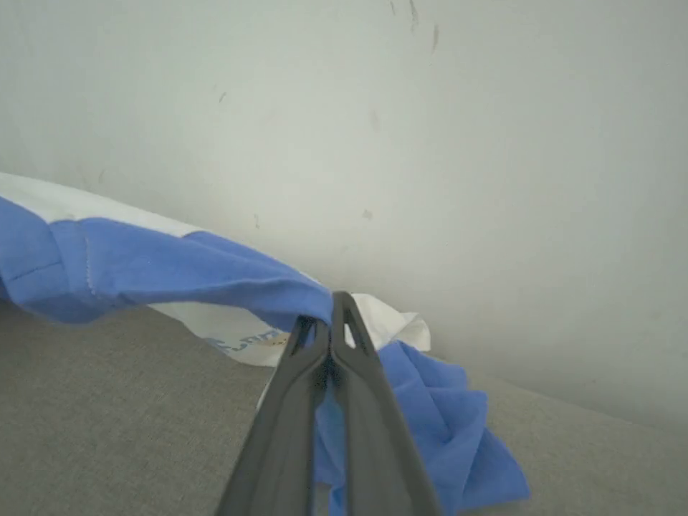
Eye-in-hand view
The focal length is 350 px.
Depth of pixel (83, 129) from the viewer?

approximately 38.0 cm

